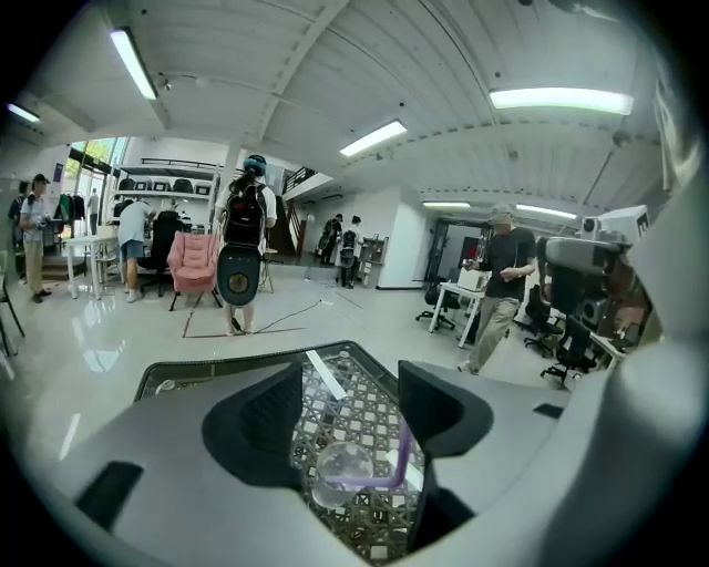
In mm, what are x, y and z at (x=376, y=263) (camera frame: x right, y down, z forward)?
(554, -514, 4224)

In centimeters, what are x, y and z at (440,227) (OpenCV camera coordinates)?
(284.1, -184.1, 502.9)

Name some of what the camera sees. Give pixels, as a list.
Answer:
- clear plastic cup [339, 471]

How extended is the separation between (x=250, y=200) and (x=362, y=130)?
224.4cm

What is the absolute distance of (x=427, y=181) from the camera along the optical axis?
3.31 m

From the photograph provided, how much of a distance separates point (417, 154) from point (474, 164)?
1027 mm

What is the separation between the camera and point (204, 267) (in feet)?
5.64

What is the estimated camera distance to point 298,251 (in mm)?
5660

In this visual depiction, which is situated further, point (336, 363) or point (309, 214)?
point (309, 214)

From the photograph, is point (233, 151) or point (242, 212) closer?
point (242, 212)

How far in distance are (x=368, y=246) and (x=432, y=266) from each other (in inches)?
97.23

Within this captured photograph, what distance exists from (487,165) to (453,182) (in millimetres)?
1001

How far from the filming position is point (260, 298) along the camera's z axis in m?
2.36

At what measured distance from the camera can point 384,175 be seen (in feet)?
11.68

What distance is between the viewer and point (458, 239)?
16.534 ft

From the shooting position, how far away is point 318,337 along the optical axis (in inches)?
68.67

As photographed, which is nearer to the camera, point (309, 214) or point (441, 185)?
point (441, 185)

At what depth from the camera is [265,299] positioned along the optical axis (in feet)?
7.73
